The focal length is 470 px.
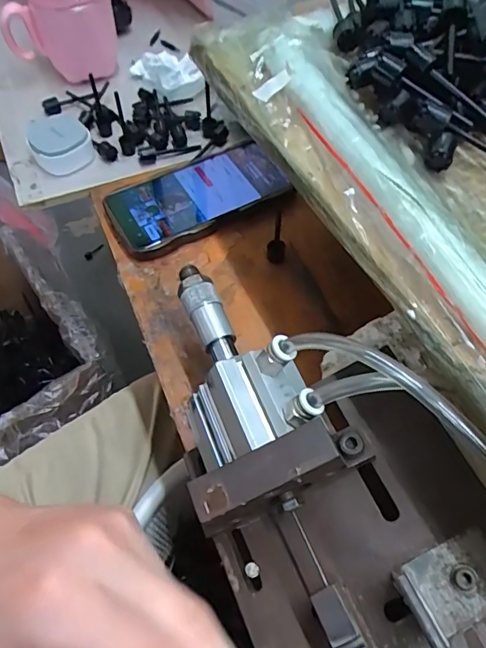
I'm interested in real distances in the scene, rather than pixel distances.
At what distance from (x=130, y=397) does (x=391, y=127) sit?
38.5 cm

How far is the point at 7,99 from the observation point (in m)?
0.510

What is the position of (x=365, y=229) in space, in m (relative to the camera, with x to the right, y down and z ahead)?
(0.062, -0.048, 0.237)

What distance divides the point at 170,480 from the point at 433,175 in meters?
0.369

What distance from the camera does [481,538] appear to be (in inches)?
9.27

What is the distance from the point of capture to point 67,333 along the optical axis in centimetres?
68.5

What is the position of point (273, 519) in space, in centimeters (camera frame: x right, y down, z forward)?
(1.7, 11.3, 27.1)

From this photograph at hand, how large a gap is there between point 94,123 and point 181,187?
13.9cm

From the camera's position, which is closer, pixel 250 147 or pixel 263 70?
pixel 263 70

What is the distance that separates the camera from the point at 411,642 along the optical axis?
0.231m

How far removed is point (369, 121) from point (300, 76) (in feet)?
0.171

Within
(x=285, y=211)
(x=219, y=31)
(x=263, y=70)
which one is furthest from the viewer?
(x=285, y=211)

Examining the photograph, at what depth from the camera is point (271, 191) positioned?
1.391 feet

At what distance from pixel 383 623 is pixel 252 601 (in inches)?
2.72

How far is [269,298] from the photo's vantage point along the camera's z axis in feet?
1.299

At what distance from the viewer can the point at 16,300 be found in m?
0.849

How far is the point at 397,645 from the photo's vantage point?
0.764ft

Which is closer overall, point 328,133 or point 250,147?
point 328,133

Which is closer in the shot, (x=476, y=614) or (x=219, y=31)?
(x=476, y=614)

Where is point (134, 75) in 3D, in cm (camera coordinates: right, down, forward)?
(-12.1, -27.6, 52.3)

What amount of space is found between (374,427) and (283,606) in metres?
0.109

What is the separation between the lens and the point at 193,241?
0.405m

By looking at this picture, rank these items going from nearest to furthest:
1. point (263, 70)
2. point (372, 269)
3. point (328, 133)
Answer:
point (372, 269)
point (328, 133)
point (263, 70)
